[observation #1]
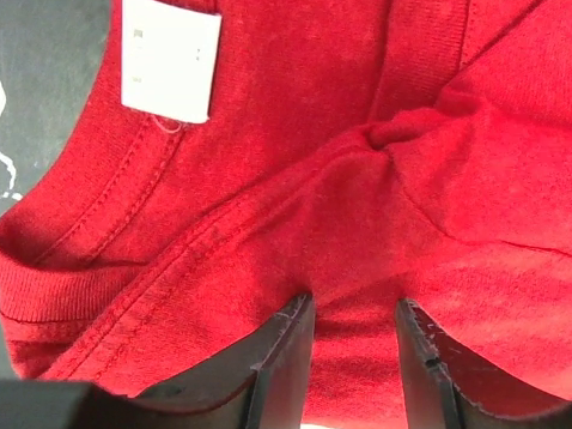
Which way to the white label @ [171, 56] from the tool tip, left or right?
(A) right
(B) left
(B) left
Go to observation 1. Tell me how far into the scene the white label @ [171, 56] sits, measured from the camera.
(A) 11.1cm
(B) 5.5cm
(A) 11.1cm
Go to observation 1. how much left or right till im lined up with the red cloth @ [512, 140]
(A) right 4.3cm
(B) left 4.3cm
(A) right 4.3cm
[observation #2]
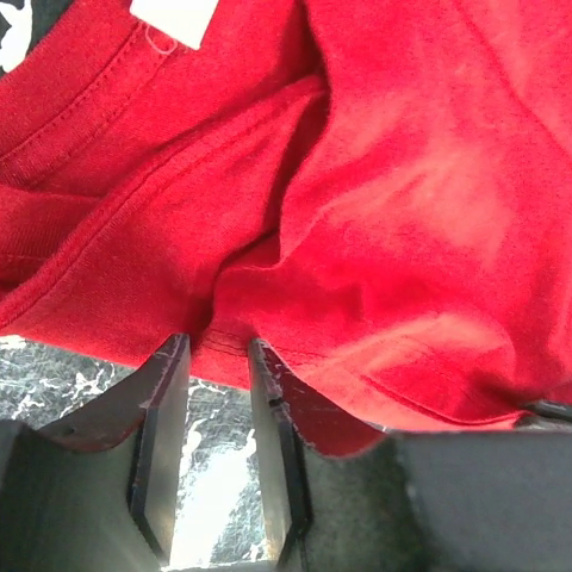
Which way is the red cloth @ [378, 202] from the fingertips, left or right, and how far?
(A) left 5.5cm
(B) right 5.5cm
(B) right 5.5cm
